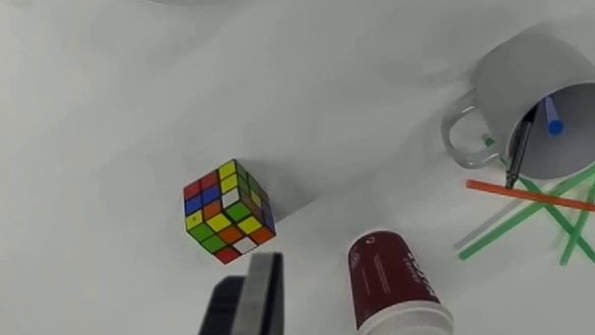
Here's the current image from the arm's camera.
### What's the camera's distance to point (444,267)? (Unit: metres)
0.720 metres.

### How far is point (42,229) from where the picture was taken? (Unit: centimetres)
59.9 centimetres.

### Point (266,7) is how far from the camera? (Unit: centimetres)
50.8 centimetres.

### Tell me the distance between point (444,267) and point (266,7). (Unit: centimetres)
35.2 centimetres.

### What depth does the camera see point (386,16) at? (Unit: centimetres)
52.8 centimetres.

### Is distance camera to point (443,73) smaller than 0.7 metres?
Yes.

